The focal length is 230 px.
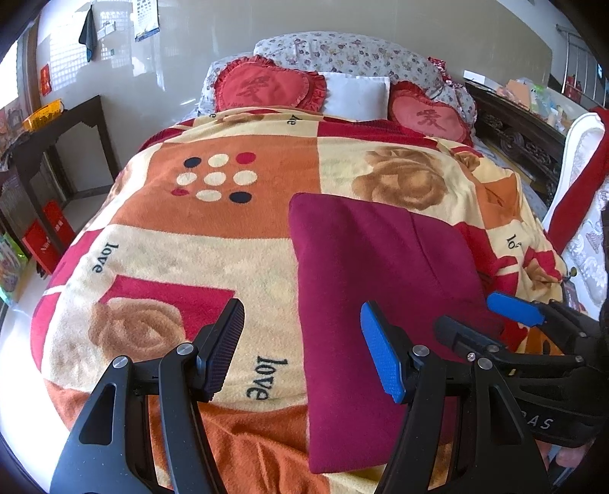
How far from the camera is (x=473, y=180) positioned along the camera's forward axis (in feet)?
1.205

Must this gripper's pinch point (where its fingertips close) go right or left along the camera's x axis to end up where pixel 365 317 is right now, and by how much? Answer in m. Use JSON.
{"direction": "right", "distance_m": 0.033}

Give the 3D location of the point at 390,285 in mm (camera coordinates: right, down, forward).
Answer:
(78, 32, 191)

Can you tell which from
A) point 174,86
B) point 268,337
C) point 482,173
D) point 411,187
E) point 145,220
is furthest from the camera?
point 174,86

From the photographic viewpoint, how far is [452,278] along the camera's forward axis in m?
0.193

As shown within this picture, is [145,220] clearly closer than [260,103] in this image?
Yes

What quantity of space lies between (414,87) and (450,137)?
0.300 meters

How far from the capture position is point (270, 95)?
0.696 meters

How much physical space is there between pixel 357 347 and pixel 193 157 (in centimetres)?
41.0

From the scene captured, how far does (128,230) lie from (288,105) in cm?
66.6

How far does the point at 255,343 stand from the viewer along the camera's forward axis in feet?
0.677

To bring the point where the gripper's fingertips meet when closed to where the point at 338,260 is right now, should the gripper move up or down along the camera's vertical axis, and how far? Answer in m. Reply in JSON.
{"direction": "up", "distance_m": 0.024}

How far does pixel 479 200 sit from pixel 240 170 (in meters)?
0.440

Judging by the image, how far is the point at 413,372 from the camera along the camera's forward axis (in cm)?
6.8

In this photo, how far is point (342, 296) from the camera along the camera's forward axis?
176 millimetres

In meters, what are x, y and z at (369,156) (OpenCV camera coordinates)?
(0.120, -0.158, 0.372)

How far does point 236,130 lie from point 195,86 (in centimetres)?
102.2

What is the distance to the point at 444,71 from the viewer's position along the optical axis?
76.3 cm

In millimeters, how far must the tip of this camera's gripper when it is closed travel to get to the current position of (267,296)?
118

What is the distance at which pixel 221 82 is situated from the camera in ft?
2.463

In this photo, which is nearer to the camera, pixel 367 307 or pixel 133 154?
pixel 367 307

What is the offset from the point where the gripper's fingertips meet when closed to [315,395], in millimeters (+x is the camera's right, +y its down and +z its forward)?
(11, 68, 10)

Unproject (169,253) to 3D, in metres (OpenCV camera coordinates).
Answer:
(-0.170, 0.007, 0.270)

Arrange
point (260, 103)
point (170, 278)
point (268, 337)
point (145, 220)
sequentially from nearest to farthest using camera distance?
1. point (268, 337)
2. point (170, 278)
3. point (145, 220)
4. point (260, 103)

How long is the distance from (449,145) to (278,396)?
77.7 cm

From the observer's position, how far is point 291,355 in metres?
0.201

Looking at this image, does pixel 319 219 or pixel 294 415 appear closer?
pixel 294 415
